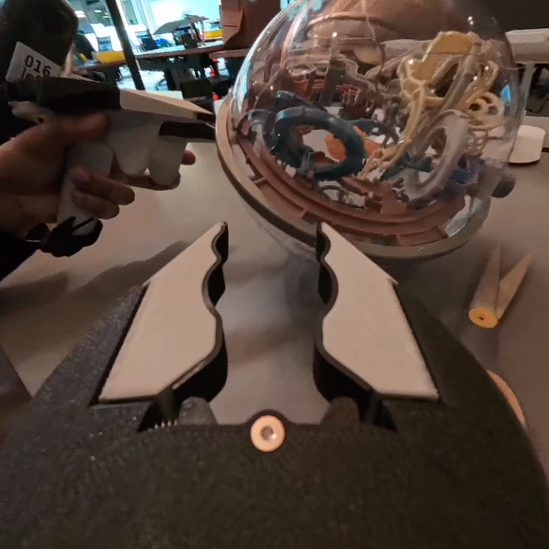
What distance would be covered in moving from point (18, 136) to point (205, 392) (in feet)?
0.849

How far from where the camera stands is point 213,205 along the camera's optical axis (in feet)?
1.238

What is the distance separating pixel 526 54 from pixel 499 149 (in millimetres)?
257

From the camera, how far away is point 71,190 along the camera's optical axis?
0.237m

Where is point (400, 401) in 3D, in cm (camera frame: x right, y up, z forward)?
(2.7, -2.7, 6.4)

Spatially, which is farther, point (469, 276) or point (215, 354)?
point (469, 276)

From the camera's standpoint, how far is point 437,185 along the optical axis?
0.467 ft

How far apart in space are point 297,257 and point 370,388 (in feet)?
0.722

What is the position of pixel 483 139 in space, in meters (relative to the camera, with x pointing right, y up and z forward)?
(0.112, 0.073, 0.147)

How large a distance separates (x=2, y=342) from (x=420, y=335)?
314mm

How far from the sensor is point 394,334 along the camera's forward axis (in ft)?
0.256

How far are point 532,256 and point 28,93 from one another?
41.8 cm

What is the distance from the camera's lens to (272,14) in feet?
6.454

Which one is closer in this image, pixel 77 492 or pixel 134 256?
pixel 77 492

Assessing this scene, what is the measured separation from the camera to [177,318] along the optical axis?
0.270ft

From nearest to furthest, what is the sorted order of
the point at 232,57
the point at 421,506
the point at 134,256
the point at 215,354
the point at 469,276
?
the point at 421,506, the point at 215,354, the point at 469,276, the point at 134,256, the point at 232,57

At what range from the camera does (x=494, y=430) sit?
0.059 m

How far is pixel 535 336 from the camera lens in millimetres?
195

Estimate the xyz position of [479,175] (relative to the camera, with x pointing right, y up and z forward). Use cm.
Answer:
(11.3, 5.5, 15.2)

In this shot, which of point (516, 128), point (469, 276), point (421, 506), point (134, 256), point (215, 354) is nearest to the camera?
point (421, 506)

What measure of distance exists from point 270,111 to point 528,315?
0.750 ft

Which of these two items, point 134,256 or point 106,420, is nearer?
point 106,420

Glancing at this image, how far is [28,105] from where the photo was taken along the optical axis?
7.93 inches
